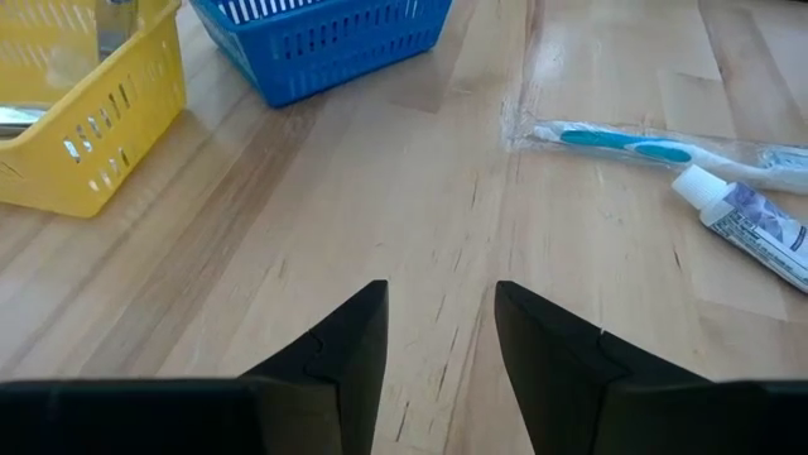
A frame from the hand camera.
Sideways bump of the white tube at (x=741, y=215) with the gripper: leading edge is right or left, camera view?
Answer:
right
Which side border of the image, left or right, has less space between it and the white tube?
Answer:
right
